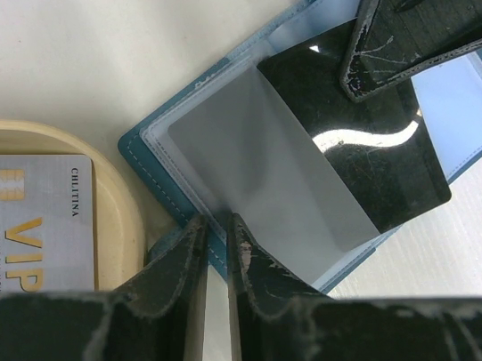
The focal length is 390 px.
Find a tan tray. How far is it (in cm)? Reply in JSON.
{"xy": [2, 136], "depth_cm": 12.1}
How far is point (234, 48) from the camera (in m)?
0.151
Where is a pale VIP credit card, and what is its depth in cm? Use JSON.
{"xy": [6, 218], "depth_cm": 13.1}
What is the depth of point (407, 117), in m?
0.154
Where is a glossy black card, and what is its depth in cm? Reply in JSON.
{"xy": [369, 134], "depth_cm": 15.3}
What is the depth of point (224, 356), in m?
0.155
